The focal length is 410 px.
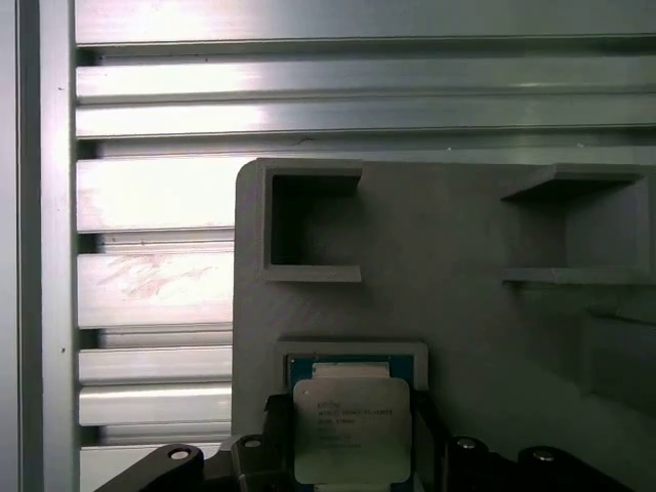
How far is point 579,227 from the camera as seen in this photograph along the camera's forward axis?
0.15 metres

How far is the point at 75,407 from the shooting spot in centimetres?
16.7

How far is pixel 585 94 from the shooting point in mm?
175

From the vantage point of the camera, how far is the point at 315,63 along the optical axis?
17.4 cm

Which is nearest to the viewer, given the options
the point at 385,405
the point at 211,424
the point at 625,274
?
the point at 625,274

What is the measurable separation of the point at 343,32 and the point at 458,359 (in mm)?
145

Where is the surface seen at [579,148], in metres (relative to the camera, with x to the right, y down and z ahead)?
(0.110, -0.044, 0.174)

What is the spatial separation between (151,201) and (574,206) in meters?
0.17

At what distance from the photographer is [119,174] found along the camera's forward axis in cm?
17.1

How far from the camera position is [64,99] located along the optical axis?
17.1 centimetres

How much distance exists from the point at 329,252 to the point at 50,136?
5.04 inches

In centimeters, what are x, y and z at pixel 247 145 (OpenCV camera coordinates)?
(-3.3, -4.5, 17.3)

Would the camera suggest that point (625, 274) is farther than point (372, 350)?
No

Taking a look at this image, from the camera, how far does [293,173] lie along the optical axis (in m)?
0.13

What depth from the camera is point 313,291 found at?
159 millimetres

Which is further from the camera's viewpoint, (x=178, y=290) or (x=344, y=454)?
(x=178, y=290)

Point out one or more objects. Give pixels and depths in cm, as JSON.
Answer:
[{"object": "grey fixture", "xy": [461, 309], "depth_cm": 16.3}]

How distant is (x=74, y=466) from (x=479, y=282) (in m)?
0.18
